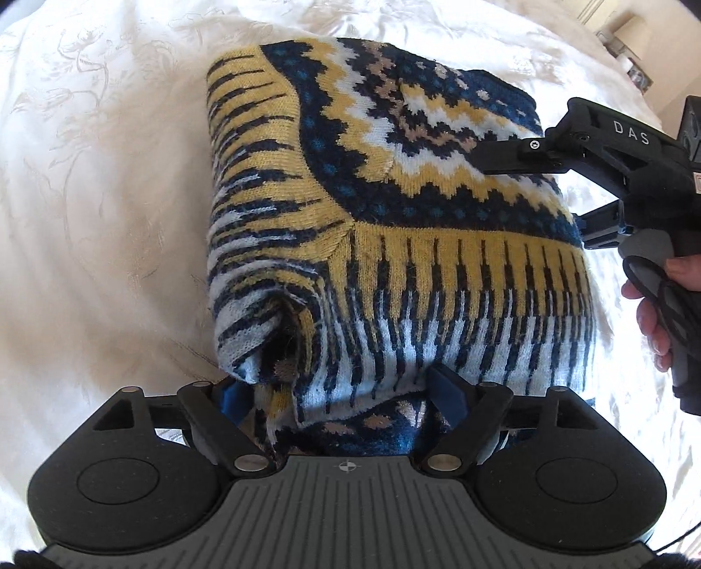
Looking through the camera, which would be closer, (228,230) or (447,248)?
(228,230)

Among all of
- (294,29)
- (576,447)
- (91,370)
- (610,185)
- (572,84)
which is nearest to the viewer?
(576,447)

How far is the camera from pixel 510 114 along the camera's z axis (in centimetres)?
17.7

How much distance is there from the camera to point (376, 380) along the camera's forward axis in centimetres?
11.6

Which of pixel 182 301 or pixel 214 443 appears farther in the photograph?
pixel 182 301

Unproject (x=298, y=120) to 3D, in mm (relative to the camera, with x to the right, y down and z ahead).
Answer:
(-21, -73, 124)

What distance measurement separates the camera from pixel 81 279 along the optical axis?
0.348ft

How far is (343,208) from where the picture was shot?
123 millimetres

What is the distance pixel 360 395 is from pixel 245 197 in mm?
83

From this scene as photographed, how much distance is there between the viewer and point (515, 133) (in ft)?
0.56

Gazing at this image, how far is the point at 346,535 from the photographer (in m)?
0.04

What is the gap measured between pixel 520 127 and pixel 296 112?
0.494 ft

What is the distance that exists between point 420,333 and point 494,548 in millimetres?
90

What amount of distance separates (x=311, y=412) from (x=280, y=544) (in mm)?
67

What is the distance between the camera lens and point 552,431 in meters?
0.06

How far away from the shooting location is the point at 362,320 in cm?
11.4

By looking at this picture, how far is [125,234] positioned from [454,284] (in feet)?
0.48

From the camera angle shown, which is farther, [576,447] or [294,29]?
[294,29]

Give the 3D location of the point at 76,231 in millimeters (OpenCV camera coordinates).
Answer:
(-127, -28, 111)

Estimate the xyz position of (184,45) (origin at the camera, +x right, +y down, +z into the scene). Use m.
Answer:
(-0.122, -0.186, 0.170)

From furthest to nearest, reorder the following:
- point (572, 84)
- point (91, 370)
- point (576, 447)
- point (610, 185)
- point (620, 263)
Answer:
1. point (572, 84)
2. point (620, 263)
3. point (610, 185)
4. point (91, 370)
5. point (576, 447)

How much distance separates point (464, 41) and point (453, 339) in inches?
13.99

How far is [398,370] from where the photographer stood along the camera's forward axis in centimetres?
11.9
